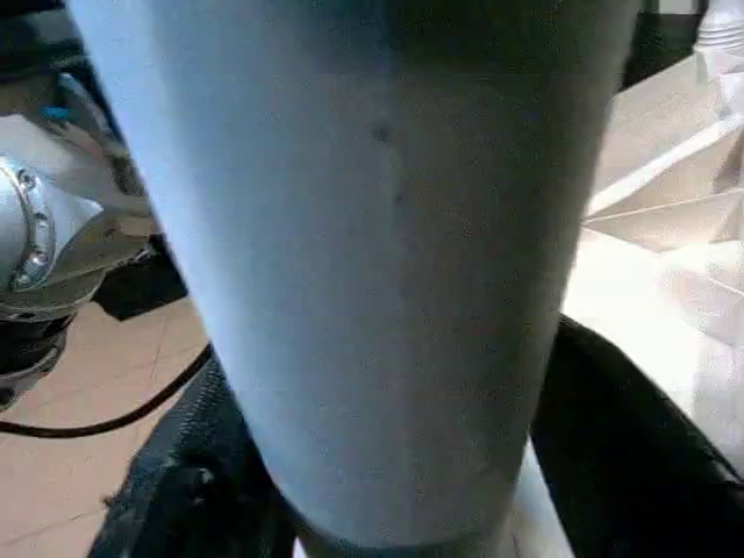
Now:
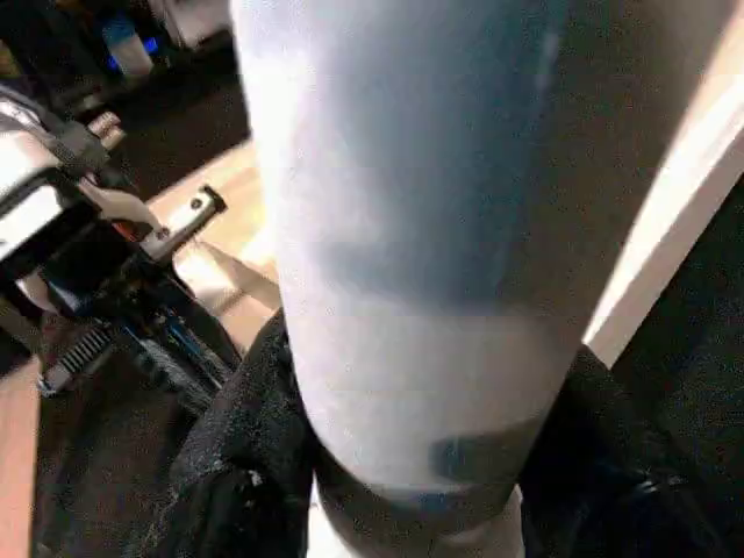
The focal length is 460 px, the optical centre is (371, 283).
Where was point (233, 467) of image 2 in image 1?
on the gripper
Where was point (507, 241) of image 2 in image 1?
moved
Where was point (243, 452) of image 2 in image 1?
on the gripper
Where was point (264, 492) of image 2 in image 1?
on the gripper
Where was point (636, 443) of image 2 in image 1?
on the gripper
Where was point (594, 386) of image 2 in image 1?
on the gripper
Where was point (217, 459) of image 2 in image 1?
on the gripper
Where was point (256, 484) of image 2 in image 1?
on the gripper
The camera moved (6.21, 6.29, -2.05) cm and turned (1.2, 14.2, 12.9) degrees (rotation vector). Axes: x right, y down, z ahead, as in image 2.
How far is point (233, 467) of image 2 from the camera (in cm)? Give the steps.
In image 1: it moves with the camera, so can't triangulate
Depth: about 6.4 cm
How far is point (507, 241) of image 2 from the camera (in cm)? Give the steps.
In image 1: it moved, so can't triangulate
Depth: about 4.4 cm
